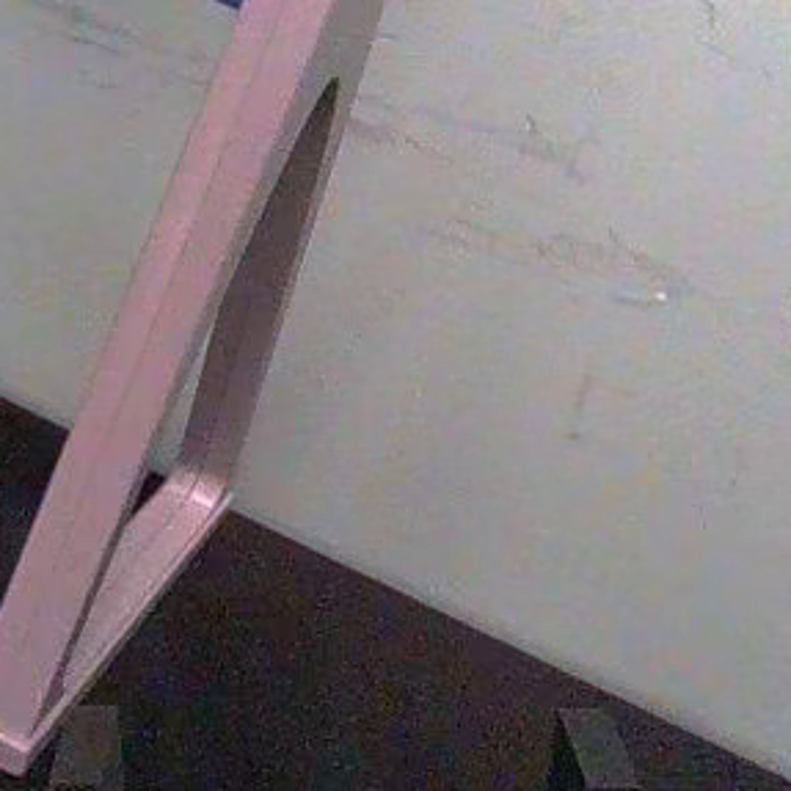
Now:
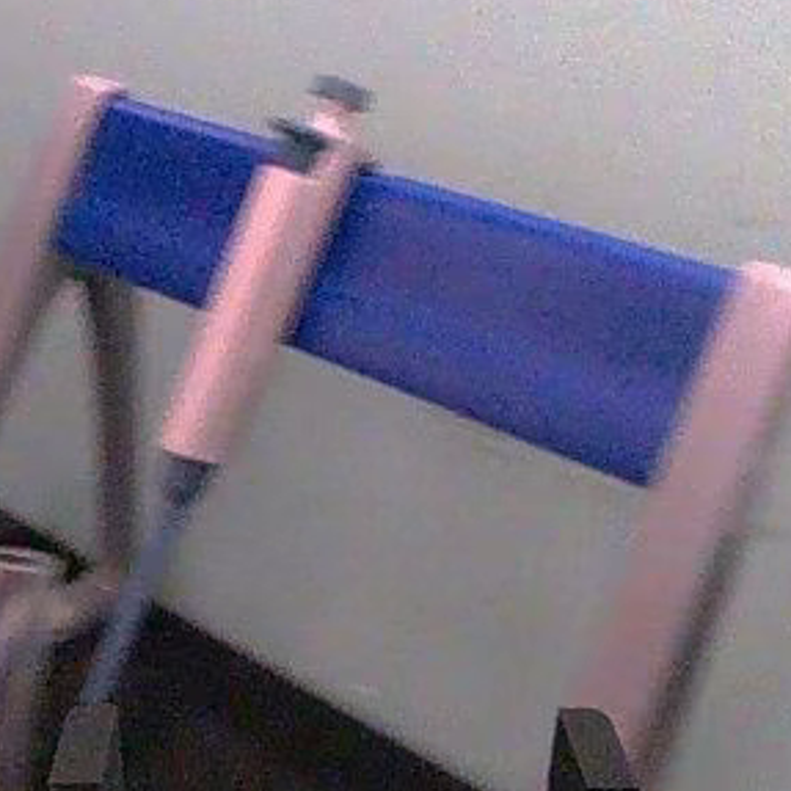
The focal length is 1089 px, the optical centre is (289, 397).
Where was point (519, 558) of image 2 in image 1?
[102, 163]
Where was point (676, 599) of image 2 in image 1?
[260, 139]
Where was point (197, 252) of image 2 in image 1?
out of view
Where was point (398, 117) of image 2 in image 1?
out of view
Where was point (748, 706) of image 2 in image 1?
[336, 321]
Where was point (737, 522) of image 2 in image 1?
[335, 63]
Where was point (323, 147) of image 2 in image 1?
out of view
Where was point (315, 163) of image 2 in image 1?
out of view
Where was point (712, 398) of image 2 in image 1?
out of view
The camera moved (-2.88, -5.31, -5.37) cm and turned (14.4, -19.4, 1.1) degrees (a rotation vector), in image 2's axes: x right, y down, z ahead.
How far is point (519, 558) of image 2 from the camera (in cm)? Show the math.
Same point in image 1: (102, 163)
Lens distortion: small
With the camera's turn undone = (102, 163) rotated by (-14.4, 19.4, -1.1) degrees = (475, 443)
Parallax in y = 443 - 558 = -115 px
Pixels from centre = 443 - 397 = 46 px
Depth = (focal length · move down - pixels from centre · move ahead) / parallax = (1089 · (-5.31) - 46 · (-5.37)) / (-115) = (-5782.59 - (-247.02)) / (-115) = -5535.57 / (-115) = 48.1 cm
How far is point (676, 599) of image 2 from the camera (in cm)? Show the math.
Same point in image 1: (260, 139)
Lens distortion: small
With the camera's turn undone = (260, 139) rotated by (-14.4, 19.4, -1.1) degrees = (635, 411)
Parallax in y = 411 - 599 = -188 px
Pixels from centre = 411 - 397 = 14 px
Depth = (focal length · move down - pixels from centre · move ahead) / parallax = (1089 · (-5.31) - 14 · (-5.37)) / (-188) = (-5782.59 - (-75.18)) / (-188) = -5707.41 / (-188) = 30.4 cm
